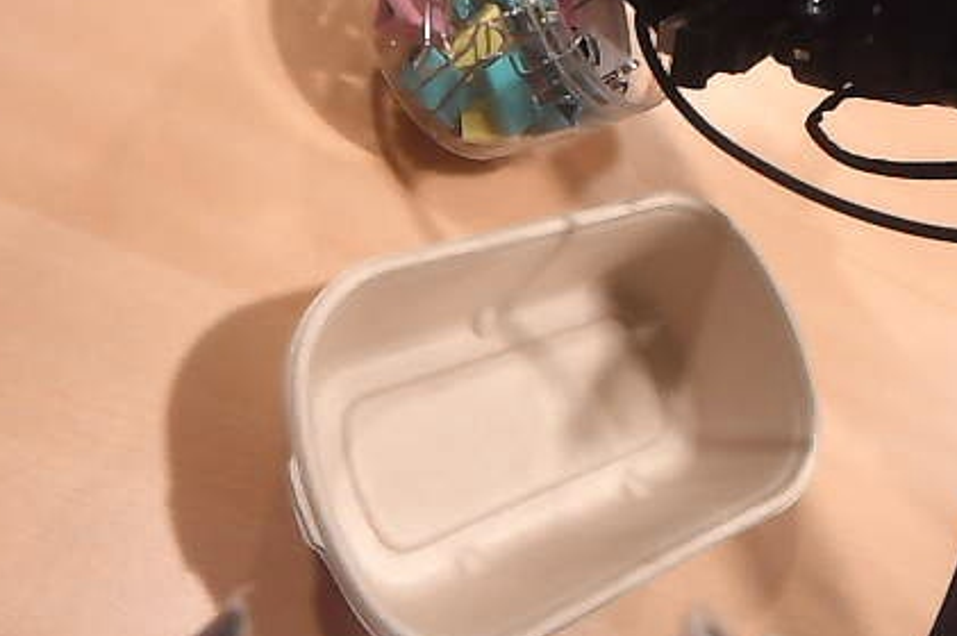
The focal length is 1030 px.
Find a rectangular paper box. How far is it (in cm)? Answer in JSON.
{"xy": [503, 450], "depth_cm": 34.8}
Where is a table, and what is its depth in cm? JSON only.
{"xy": [48, 30], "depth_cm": 31.6}
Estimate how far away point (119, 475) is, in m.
0.286
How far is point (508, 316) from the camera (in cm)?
36.4
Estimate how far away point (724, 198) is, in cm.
44.6
